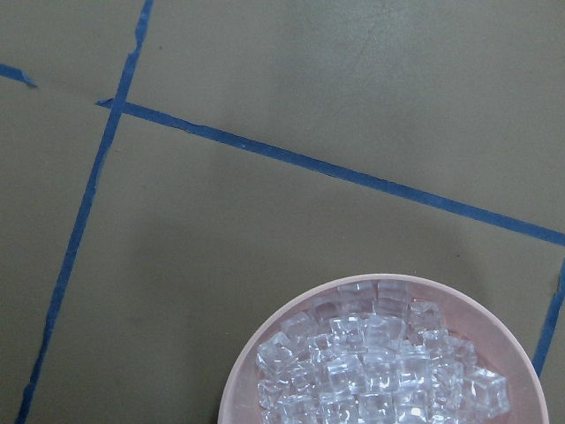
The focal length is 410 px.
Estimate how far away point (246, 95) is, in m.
0.349
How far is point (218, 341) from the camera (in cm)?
35.0
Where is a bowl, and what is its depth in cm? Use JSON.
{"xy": [470, 320], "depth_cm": 27.3}
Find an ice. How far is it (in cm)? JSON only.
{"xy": [375, 405], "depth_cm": 28.7}
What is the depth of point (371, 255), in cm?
34.6
